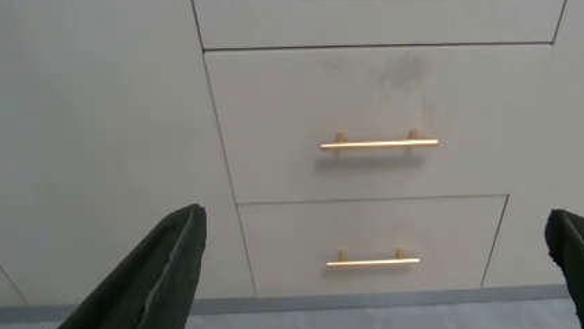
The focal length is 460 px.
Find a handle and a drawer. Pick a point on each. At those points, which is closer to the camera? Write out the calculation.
Handle: pixel (413, 142), depth ≈ 59.0 cm
Drawer: pixel (438, 227), depth ≈ 73.0 cm
Comparison: 59.0 < 73.0
Closer to the camera: handle
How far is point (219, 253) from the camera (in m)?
0.727
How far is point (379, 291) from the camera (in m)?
0.843
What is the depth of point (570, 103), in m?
0.577
